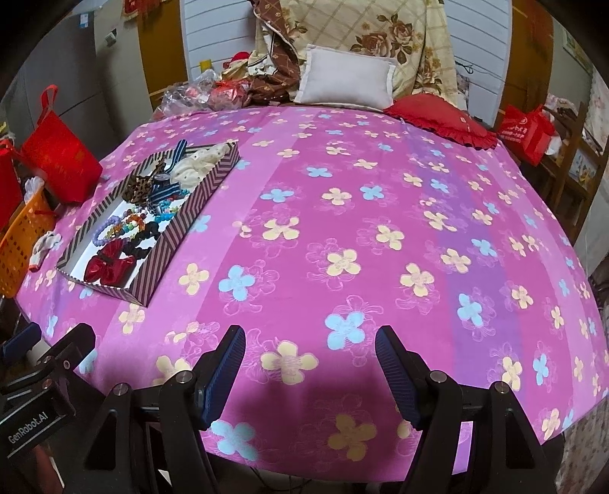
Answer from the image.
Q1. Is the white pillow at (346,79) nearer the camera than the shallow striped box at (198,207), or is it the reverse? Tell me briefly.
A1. The shallow striped box is closer to the camera.

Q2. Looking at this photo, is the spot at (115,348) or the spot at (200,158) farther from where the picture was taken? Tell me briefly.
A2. It's the spot at (200,158).

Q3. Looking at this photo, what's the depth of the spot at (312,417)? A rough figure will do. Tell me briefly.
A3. It's about 6in away.

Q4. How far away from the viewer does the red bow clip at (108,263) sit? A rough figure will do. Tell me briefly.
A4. Somewhere near 9in.

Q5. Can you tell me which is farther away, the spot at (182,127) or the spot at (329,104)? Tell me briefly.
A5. The spot at (329,104) is more distant.

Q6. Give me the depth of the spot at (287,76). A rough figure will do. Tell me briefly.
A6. About 30in.

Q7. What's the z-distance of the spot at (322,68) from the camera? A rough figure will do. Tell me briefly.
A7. 29in or so.

